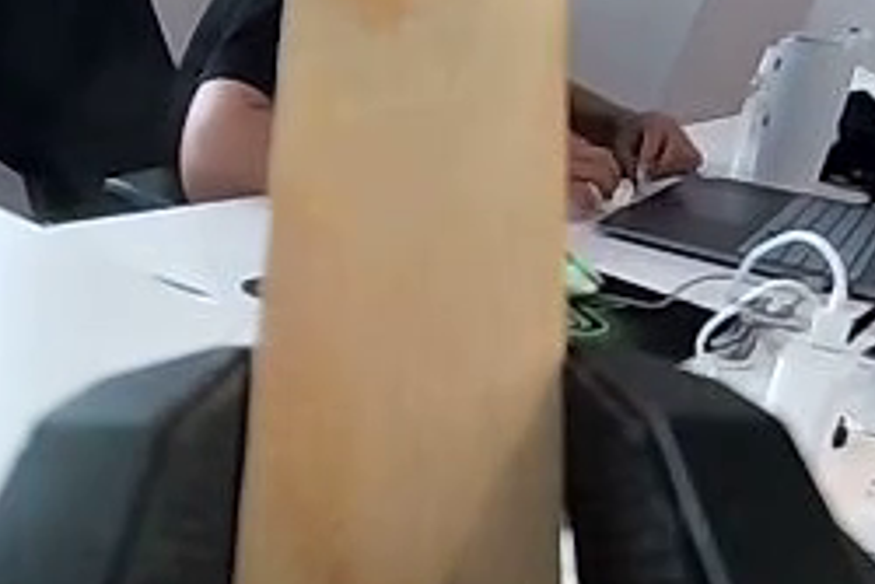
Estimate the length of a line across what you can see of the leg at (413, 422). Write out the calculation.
Physical size ≈ 2.6 cm
Opposite edges: (251, 421), (559, 424)
Apparent size = √((559 - 251)² + (424 - 421)²) = 308 px
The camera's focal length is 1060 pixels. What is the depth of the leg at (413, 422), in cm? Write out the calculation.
Distance = focal length · physical size / apparent size = 1060 · 2.6 / 308 = 8.9 cm
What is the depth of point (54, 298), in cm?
62.6
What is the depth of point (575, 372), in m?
0.091
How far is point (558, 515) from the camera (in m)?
0.089
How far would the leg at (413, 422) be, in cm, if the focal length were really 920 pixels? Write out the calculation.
Distance = focal length · physical size / apparent size = 920 · 2.6 / 308 = 7.8 cm
